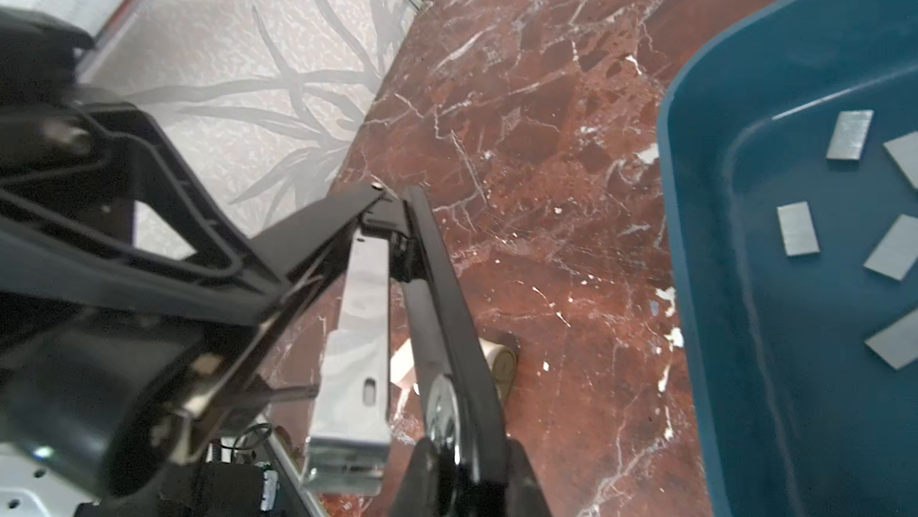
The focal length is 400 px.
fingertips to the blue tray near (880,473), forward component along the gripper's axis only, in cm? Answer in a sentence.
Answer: Ignoring sideways offset, the blue tray near (880,473) is ahead of the fingertips along the gripper's axis by 3.3 centimeters.
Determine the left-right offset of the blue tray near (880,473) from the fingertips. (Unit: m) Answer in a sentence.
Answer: Lining my fingers up with the blue tray near (880,473) takes a sideways move of 0.159 meters to the right.
